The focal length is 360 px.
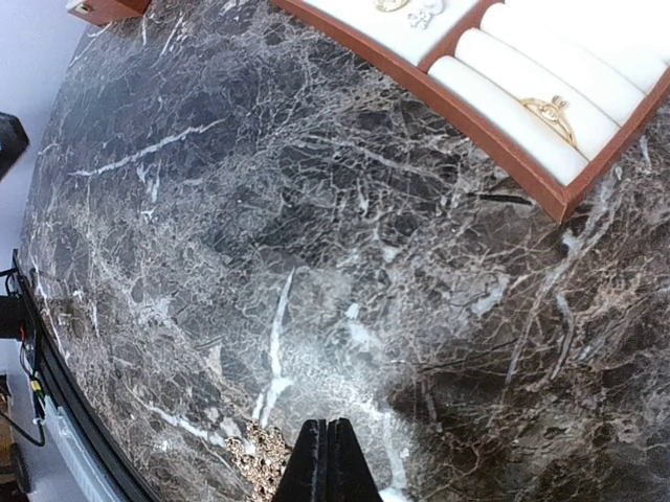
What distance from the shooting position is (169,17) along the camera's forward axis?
0.817 ft

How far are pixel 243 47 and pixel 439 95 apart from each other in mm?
139

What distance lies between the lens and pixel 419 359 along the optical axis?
0.11 m

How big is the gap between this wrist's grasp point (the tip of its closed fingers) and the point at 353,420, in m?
0.03

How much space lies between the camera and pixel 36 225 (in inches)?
15.81

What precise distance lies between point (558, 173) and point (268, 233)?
4.48 inches

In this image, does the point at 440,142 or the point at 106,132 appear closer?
the point at 440,142

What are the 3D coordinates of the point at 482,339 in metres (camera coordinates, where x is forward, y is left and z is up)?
(0.102, -0.049, -0.027)

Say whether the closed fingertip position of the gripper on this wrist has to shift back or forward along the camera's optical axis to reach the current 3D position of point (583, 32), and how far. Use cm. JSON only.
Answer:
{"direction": "back", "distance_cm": 2.1}

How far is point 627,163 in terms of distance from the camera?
8.2 centimetres

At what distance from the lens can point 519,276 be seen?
99 mm

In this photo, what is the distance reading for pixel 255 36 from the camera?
0.18m

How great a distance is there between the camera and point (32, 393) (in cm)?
35.6

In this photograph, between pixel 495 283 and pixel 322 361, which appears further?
pixel 322 361

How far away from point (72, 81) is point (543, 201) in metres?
0.60

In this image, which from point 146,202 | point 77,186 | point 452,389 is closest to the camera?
point 452,389

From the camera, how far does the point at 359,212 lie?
0.429 feet

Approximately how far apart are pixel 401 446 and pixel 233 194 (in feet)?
0.43

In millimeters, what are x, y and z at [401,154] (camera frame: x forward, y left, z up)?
(124, -27, 35)

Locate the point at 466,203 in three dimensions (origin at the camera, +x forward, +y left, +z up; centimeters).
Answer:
(11.0, -4.6, 1.6)

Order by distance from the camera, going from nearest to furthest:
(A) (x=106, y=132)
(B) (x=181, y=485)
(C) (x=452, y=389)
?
(C) (x=452, y=389)
(B) (x=181, y=485)
(A) (x=106, y=132)

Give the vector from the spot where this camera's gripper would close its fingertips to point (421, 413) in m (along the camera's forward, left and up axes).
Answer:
(0.016, -0.032, -0.002)

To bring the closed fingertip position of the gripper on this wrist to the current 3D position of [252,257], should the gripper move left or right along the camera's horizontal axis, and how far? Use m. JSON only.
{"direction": "left", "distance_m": 0.032}

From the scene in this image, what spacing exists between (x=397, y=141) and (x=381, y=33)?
4.0 cm

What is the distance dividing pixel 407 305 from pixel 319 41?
127mm

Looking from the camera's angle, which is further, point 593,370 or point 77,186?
point 77,186

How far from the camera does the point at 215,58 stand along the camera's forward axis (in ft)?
0.64
